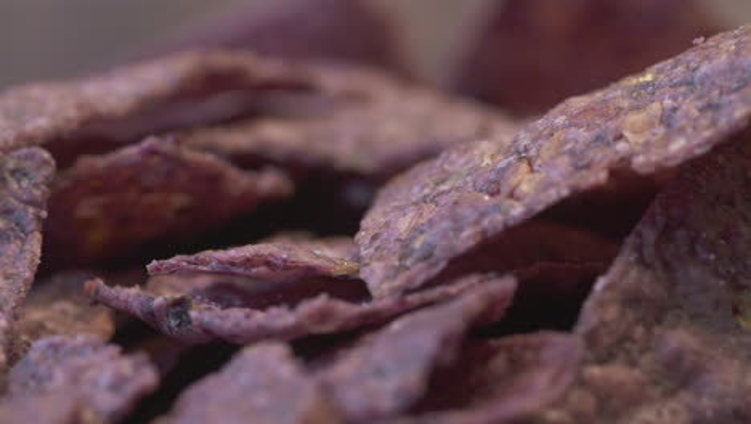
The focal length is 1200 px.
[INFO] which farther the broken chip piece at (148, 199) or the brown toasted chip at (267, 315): The broken chip piece
